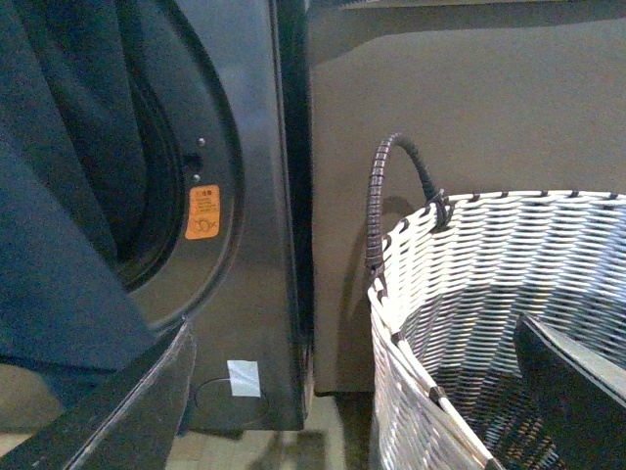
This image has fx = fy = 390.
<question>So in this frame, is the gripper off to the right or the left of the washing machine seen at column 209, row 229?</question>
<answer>right</answer>
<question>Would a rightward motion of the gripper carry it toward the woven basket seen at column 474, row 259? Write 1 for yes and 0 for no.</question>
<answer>1</answer>
